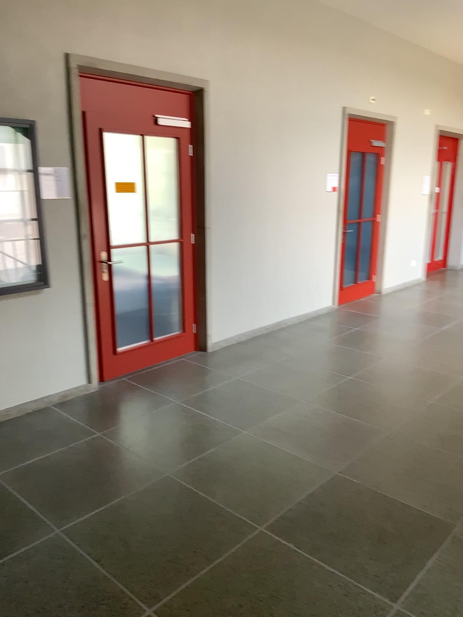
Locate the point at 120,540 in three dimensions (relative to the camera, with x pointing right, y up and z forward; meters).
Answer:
(-0.51, -1.10, 2.37)

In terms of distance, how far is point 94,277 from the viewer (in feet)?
12.9

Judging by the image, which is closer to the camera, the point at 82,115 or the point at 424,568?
the point at 424,568

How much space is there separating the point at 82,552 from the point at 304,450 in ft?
4.72

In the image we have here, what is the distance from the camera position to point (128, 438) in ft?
10.9

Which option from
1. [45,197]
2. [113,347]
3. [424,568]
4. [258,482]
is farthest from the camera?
[113,347]

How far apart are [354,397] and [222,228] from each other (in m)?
2.02

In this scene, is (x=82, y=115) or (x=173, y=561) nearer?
(x=173, y=561)

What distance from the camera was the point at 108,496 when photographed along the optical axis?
270cm

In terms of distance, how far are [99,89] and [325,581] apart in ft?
11.4

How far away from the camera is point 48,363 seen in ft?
12.4

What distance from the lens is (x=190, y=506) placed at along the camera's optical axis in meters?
2.62

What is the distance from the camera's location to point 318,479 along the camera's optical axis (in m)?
2.87

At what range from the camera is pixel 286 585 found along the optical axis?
212 cm

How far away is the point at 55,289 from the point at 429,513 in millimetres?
2804

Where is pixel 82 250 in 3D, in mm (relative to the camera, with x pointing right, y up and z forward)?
(-1111, 382, 3844)

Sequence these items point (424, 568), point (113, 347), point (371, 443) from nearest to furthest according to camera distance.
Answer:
point (424, 568) < point (371, 443) < point (113, 347)

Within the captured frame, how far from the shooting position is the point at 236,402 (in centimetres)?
387

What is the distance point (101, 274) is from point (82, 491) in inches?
69.5

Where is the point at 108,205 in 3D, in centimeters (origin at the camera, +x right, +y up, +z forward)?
(-96, 76, 404)

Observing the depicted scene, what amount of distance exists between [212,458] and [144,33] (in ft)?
10.4

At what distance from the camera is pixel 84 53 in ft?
11.8
